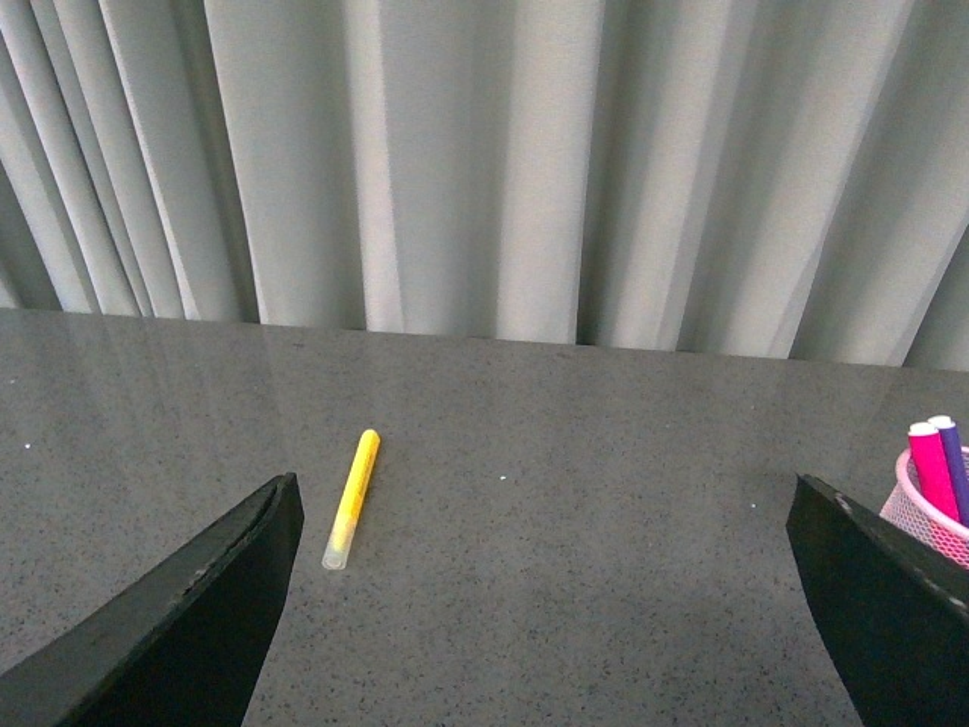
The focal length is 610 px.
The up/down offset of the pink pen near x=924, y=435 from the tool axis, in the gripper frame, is 13.4 cm down.
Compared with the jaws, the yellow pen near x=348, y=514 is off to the left.
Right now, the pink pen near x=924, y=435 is 34.4 cm from the gripper tips.
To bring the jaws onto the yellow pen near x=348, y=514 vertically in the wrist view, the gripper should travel 22.8 cm down.
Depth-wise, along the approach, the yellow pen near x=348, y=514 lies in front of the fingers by 24.0 cm.
